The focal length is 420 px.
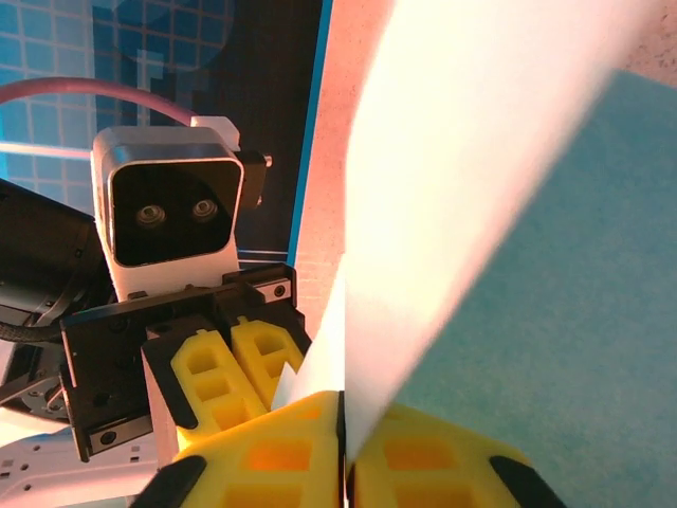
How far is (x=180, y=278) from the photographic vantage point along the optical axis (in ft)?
0.551

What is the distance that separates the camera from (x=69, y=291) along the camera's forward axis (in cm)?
19.7

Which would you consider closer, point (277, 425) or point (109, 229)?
point (277, 425)

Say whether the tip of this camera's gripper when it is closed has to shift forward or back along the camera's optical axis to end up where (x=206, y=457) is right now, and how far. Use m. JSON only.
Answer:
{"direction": "back", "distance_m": 0.031}

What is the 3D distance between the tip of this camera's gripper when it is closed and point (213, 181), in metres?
0.090

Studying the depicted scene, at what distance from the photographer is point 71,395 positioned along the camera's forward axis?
0.148m

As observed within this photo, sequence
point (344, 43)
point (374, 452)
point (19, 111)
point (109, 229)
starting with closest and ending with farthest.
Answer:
1. point (374, 452)
2. point (109, 229)
3. point (344, 43)
4. point (19, 111)

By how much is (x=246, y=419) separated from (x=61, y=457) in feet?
1.297

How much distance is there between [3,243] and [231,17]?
51.9 cm

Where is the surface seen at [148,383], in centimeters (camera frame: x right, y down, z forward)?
(-6.3, 4.1, 13.5)

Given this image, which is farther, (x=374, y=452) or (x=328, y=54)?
(x=328, y=54)

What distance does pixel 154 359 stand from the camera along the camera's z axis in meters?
0.133

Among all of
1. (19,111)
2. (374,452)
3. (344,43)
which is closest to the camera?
(374,452)

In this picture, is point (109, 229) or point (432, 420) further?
point (109, 229)

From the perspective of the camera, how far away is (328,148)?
544 millimetres

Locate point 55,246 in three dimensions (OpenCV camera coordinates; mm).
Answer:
(-133, -6, 192)

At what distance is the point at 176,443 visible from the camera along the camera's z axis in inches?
4.69

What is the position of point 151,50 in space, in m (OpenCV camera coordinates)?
(-0.258, -0.285, 0.562)

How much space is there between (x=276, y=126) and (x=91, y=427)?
1.855 feet

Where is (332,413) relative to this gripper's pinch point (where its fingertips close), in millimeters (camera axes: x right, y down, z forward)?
(-3, -6, -16)

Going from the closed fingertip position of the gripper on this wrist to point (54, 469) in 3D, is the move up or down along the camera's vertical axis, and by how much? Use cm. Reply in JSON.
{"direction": "down", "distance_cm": 16.8}

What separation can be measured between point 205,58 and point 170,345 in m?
0.562

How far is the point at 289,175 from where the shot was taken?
689 millimetres

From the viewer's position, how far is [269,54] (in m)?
0.609

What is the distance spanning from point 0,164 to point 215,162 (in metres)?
0.598

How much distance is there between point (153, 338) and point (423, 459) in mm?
108

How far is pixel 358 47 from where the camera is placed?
46.2cm
